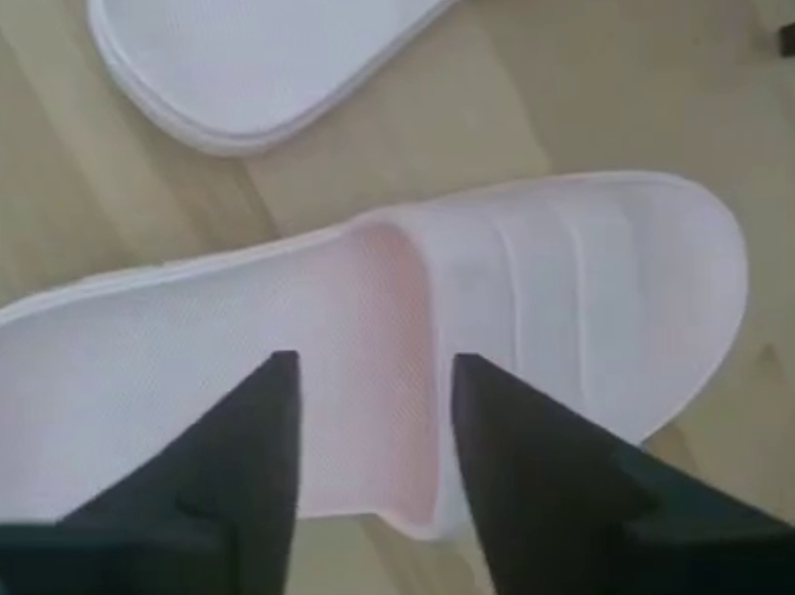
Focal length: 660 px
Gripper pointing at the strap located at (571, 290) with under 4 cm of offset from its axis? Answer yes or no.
No
